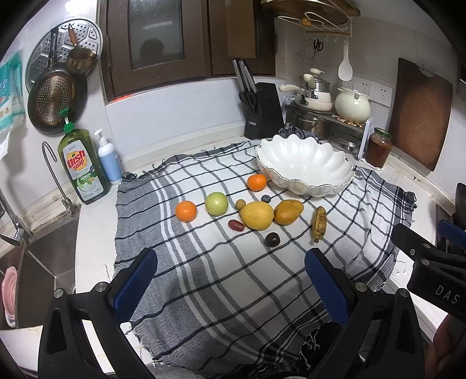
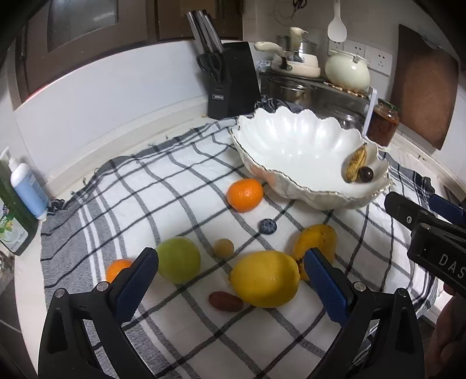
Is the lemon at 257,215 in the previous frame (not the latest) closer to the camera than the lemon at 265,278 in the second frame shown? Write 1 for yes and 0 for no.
0
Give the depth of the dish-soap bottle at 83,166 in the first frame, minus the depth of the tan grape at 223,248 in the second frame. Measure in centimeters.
18 cm
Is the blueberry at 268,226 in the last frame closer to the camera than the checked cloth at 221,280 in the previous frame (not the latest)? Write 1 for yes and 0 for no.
1
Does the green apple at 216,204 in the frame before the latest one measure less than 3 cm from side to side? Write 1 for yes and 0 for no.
0
